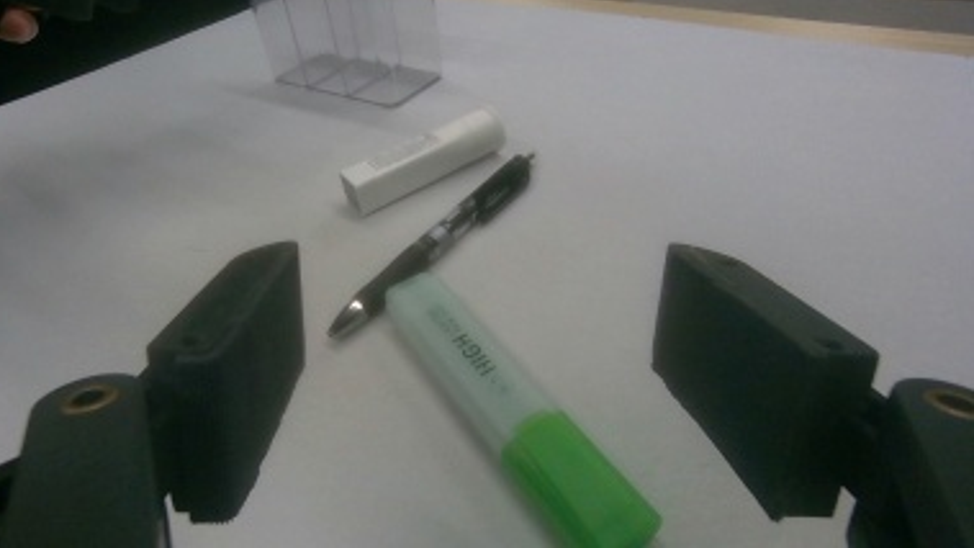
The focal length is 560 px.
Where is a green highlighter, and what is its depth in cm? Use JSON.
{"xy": [600, 515], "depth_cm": 14.1}
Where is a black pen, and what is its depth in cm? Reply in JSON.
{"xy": [507, 181], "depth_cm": 27.6}
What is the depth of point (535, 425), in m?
0.164
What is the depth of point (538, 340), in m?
0.208
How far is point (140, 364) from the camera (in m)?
0.222
